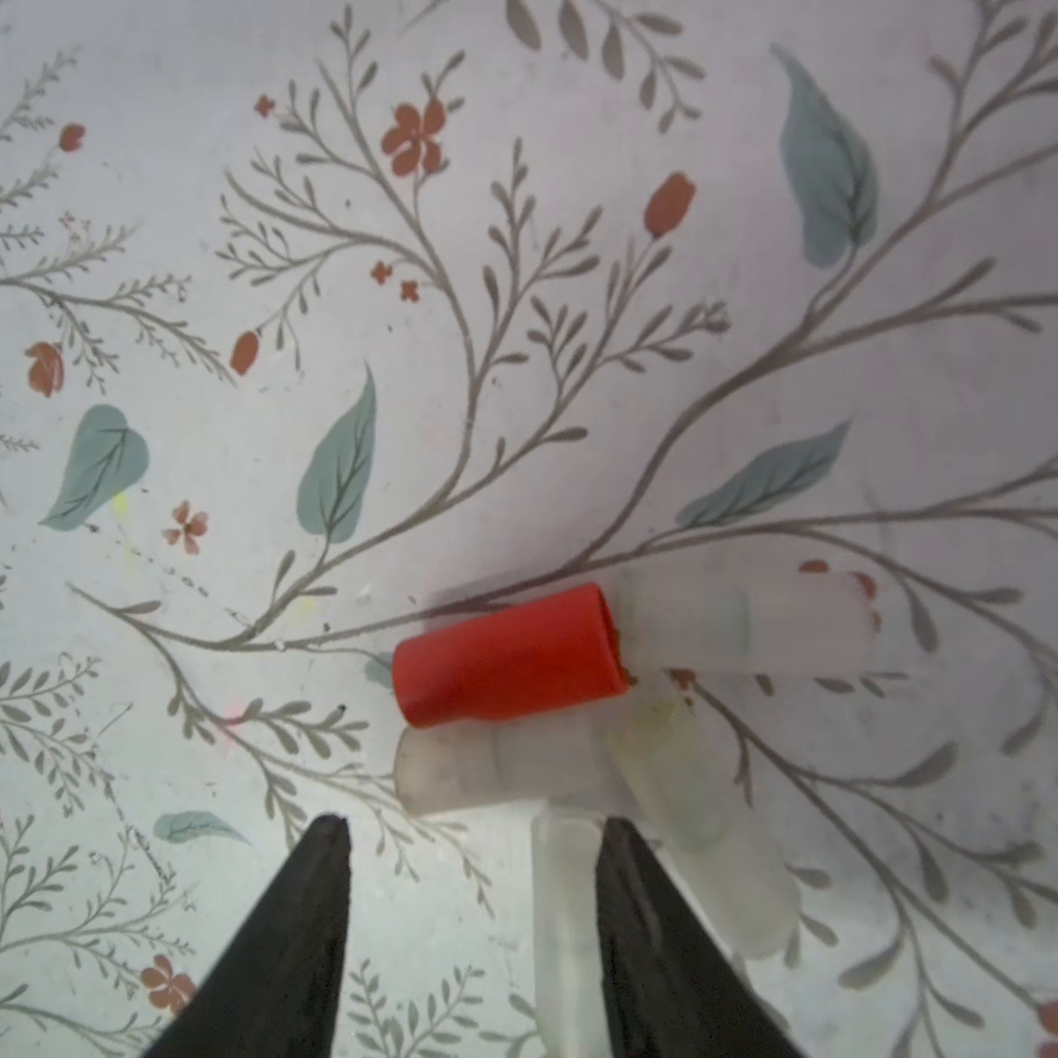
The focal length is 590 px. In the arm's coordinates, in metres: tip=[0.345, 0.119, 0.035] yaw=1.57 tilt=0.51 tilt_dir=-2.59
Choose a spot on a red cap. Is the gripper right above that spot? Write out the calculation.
Red cap: pixel (528, 659)
Where the gripper would land: (493, 797)
Offset right in the picture ~ 0.008 m
Offset up in the picture ~ 0.028 m
Picture right, in the arm's axes = (cos(yaw), sin(yaw)) = (cos(1.57), sin(1.57)) = (0.001, 1.000)
Picture up, in the arm's axes = (-sin(yaw), cos(yaw)) = (-1.000, 0.001)
Move = offset right * picture right + offset up * picture up = 0.008 * (0.001, 1.000) + 0.028 * (-1.000, 0.001) = (-0.028, 0.008) m
Goal = tip + move = (0.345, 0.119) + (-0.028, 0.008) = (0.317, 0.127) m
Distance to move = sqrt((-0.028)**2 + 0.008**2) = 0.029 m
Lined up (within 0.02 m)? 0.029 >= 0.02, so no
